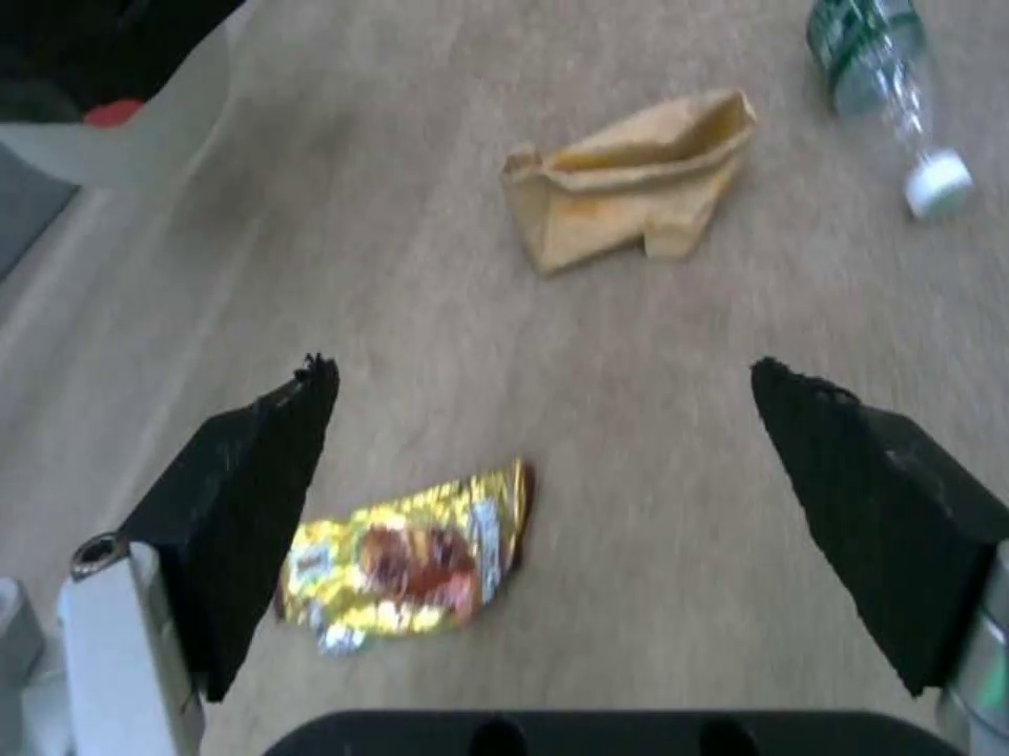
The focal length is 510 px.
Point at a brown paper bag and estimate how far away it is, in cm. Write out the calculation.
Location: (653, 174)
Endpoints: (520, 228), (741, 158)
Size in pixels = sqrt((741 - 520)**2 + (228 - 158)**2) = 232 px
Real size ~ 17.1 cm
Distance from the camera = focal length * real size / size in pixels = 510 * 17.1 / 232 = 37.6 cm
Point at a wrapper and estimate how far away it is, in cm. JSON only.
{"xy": [415, 563], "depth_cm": 36.2}
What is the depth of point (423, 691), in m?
0.340
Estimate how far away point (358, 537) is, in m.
0.375
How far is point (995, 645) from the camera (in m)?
0.068
